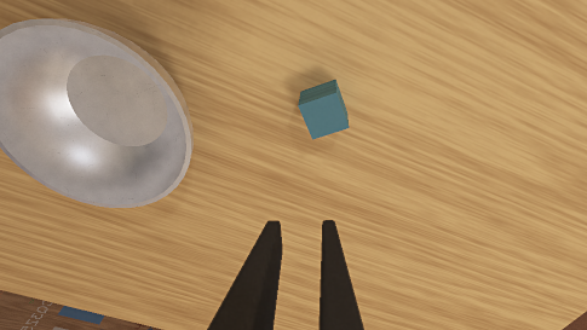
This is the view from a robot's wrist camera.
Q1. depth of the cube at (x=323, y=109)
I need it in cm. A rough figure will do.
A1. 22 cm

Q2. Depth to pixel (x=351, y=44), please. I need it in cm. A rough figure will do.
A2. 22 cm

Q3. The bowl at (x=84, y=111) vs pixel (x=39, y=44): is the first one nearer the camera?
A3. nope

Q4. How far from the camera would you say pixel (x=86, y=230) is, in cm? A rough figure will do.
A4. 33 cm

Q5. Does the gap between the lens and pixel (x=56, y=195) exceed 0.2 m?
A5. yep

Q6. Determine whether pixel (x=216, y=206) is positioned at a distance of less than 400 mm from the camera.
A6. yep

